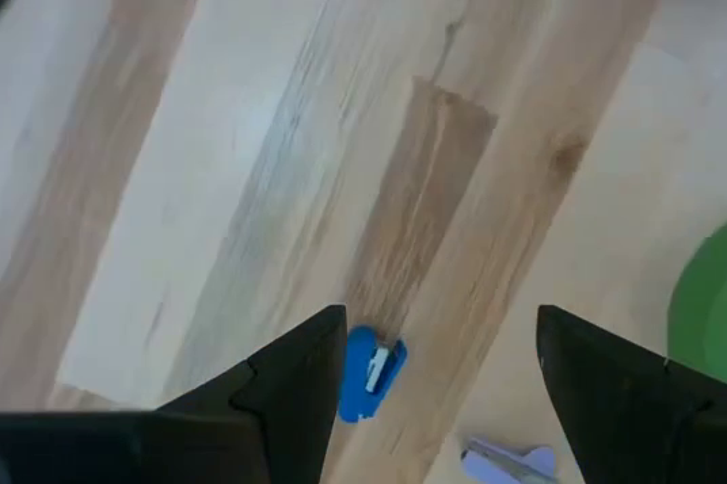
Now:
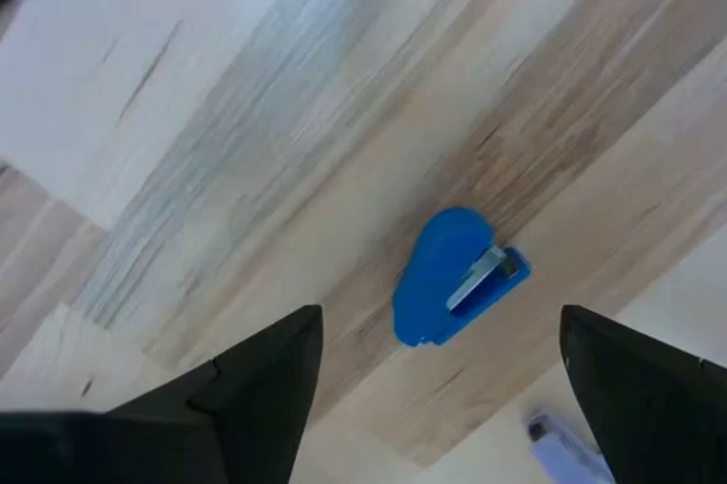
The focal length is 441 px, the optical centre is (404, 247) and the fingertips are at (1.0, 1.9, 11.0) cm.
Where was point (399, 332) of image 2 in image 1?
[347, 416]
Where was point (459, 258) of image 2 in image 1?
[364, 358]
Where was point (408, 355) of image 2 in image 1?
[363, 430]
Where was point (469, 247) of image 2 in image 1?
[366, 351]
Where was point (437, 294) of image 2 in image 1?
[358, 384]
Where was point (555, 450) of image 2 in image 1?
[481, 464]
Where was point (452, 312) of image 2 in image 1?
[372, 393]
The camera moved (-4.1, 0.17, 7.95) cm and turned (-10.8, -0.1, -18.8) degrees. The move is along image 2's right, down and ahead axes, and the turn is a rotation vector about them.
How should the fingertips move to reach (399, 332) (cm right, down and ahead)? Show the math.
Match in image 1: (347, 416)
Lens distortion: small
With the camera's turn undone = (347, 416) rotated by (10.8, 0.1, 18.8) degrees = (315, 302)
Disparity in x = 315 - 399 = -84 px
Pixels from centre = 315 - 404 = -89 px
Depth = (focal length * move right - pixels from centre * move ahead) / disparity = (441 * (-4.1) - (-89) * 7.95) / (-84) = (-1808.1 - (-707.55)) / (-84) = -1100.55 / (-84) = 13.1 cm
Right of the camera = (x - centre x) * depth / focal length = (399 - 404) * 13.1 / 441 = -0.1 cm
Down from the camera = (y - centre y) * depth / focal length = (332 - 247) * 13.1 / 441 = 2.5 cm
From the fingertips = (right, down, depth) - fingertips = (-0.1, 2.5, 13.1) - (1.0, 1.9, 11.0) = (-1.1, 0.6, 2.1) cm
Between the fingers? no
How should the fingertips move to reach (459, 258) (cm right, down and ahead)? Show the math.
Match in image 1: (364, 358)
Lens distortion: small
With the camera's turn undone = (364, 358) rotated by (10.8, 0.1, 18.8) degrees = (346, 256)
Disparity in x = 346 - 459 = -113 px
Pixels from centre = 346 - 404 = -58 px
Depth = (focal length * move right - pixels from centre * move ahead) / disparity = (441 * (-4.1) - (-58) * 7.95) / (-113) = (-1808.1 - (-461.1)) / (-113) = -1347 / (-113) = 11.9 cm
Right of the camera = (x - centre x) * depth / focal length = (459 - 404) * 11.9 / 441 = 1.5 cm
Down from the camera = (y - centre y) * depth / focal length = (258 - 247) * 11.9 / 441 = 0.3 cm
From the fingertips = (right, down, depth) - fingertips = (1.5, 0.3, 11.9) - (1.0, 1.9, 11.0) = (0.5, -1.6, 0.9) cm
Between the fingers? maybe
